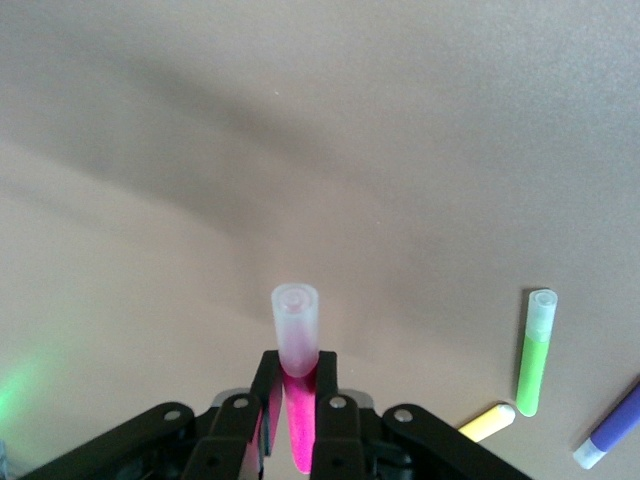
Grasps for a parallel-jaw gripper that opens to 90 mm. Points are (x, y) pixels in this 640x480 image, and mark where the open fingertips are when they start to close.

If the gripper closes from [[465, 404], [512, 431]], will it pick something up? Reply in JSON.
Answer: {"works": true}

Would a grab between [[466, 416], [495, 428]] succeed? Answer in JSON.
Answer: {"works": true}

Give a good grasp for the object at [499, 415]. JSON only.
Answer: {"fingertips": [[473, 405], [510, 427]]}

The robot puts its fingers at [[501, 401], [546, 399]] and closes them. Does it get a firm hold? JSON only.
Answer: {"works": false, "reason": "off_balance"}

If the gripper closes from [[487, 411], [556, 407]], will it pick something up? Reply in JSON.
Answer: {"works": false, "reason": "slips"}

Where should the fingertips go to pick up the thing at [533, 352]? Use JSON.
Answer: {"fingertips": [[497, 364], [564, 355]]}

